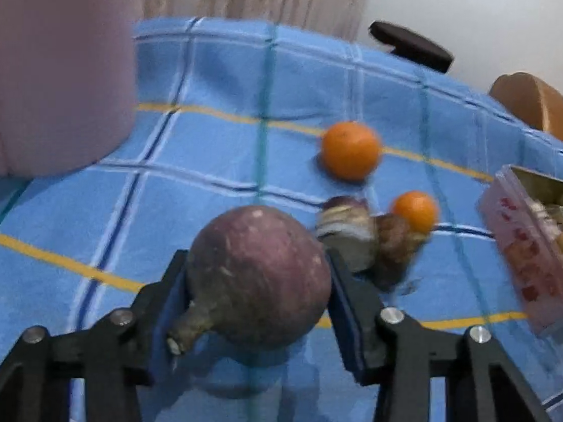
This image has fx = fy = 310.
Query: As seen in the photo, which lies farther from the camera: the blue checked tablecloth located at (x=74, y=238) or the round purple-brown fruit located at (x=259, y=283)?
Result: The blue checked tablecloth.
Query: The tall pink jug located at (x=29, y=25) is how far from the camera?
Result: 11.4 centimetres.
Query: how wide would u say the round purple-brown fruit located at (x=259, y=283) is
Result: 4.6 centimetres.
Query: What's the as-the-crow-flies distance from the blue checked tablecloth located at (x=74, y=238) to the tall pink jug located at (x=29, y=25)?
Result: 11.7 centimetres.
